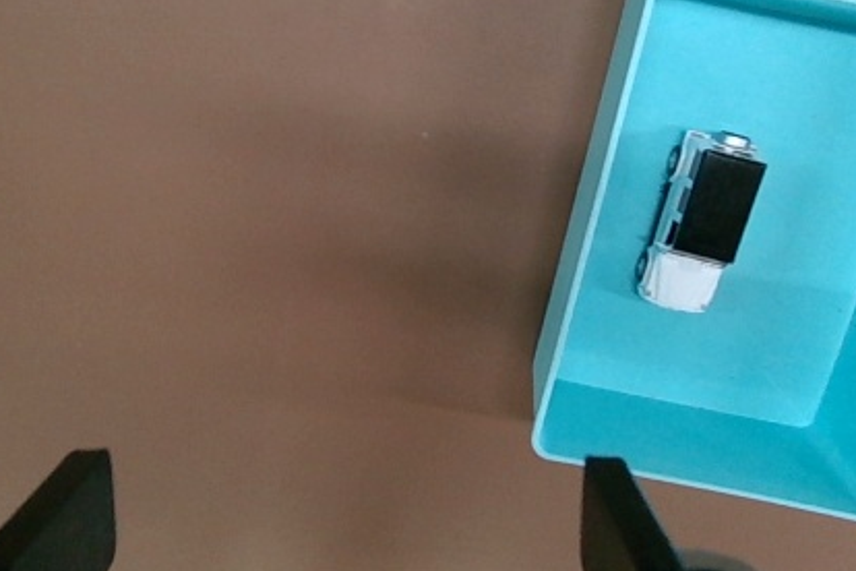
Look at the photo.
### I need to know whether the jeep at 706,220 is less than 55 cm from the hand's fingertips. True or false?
True

